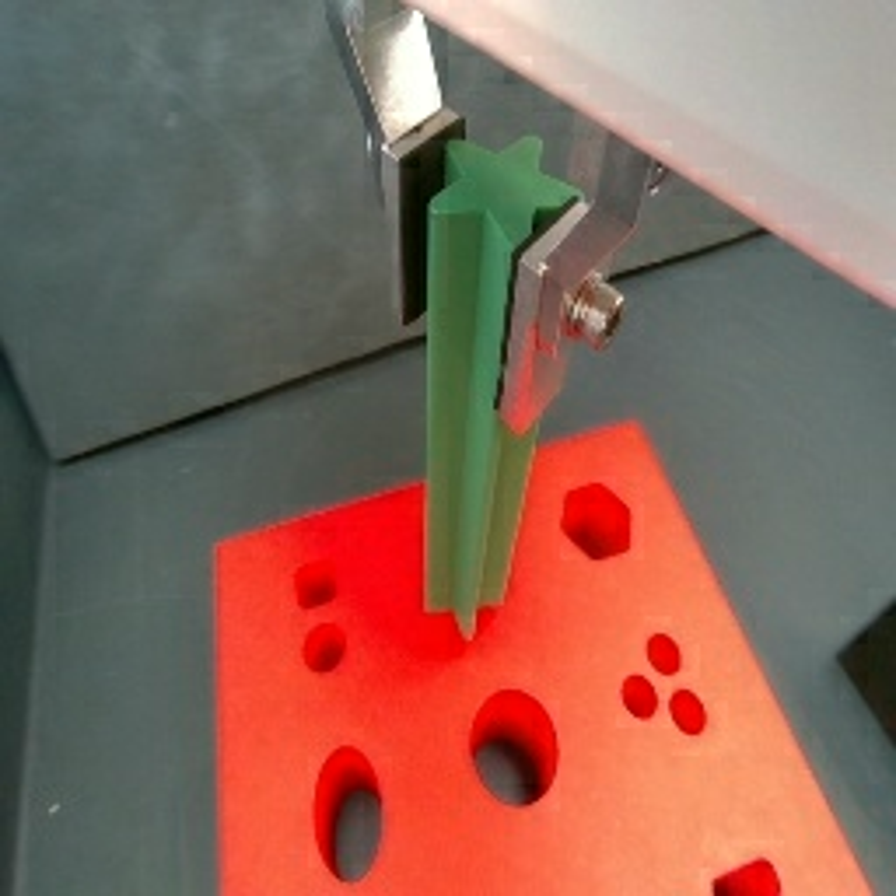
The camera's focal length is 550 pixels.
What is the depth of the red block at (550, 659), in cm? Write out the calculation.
True size ≈ 23.8 cm
Opposite edges: (218, 659), (754, 659)
Size in the image = 754 - 218 = 536 px
Distance = focal length × true size / size in the image = 550 × 23.8 / 536 = 24.4 cm
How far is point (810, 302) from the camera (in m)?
0.433
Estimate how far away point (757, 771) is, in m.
0.220
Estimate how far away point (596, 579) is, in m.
0.261
